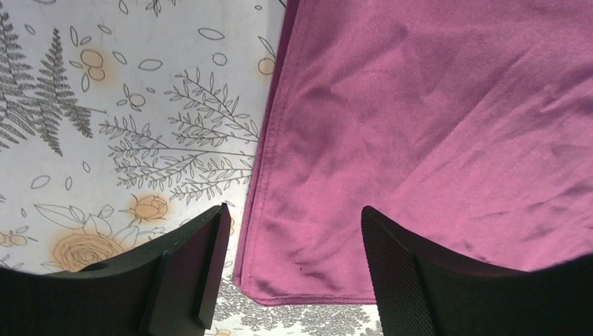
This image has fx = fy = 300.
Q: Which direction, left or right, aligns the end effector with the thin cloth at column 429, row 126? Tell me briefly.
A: Pretty sure it's right.
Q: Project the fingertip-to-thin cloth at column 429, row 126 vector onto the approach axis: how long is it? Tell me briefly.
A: That'd be 51 mm.
